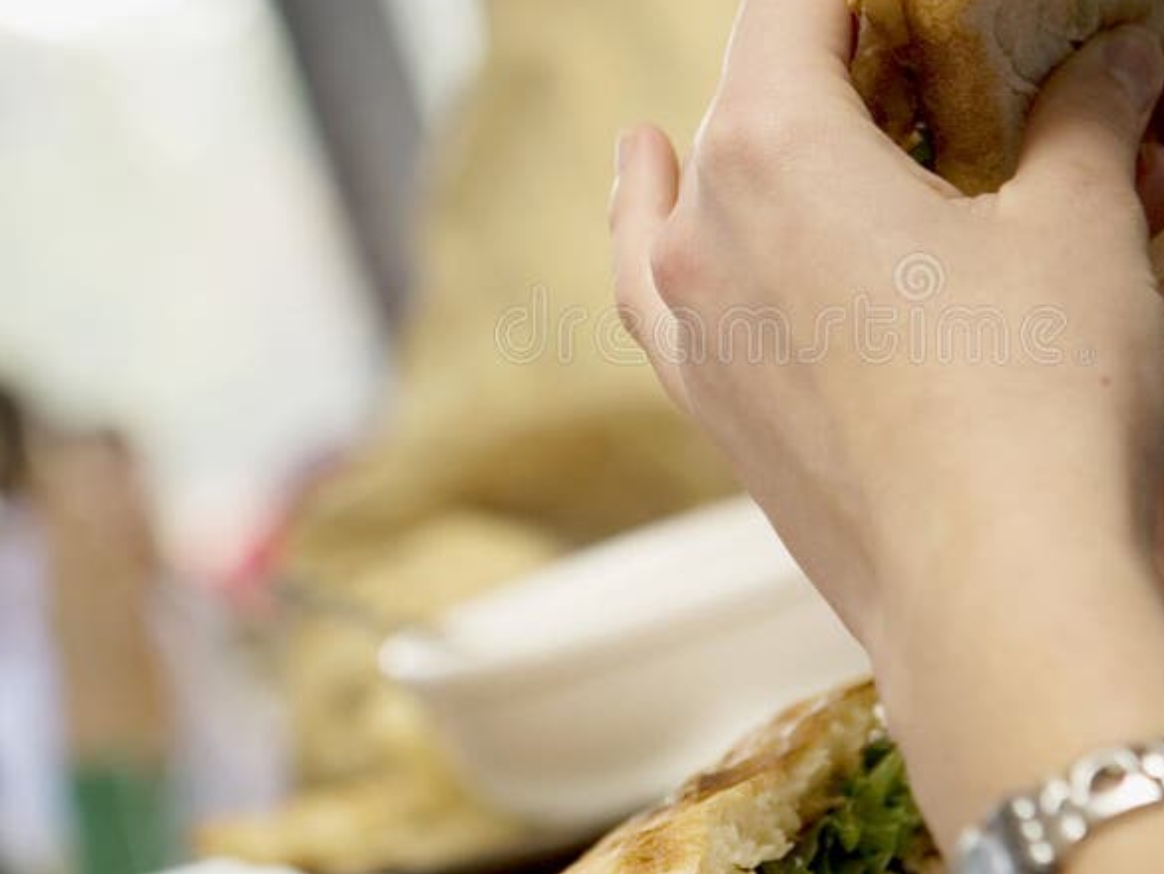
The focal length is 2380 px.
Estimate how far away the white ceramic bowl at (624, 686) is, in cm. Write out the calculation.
Edges: (449, 757), (808, 579)
True size ≈ 19.2 cm
Size in pixels = √((808 - 449)² + (757 - 579)²) = 401 px
Distance = focal length · true size / size in pixels = 2380 · 19.2 / 401 = 114.0 cm
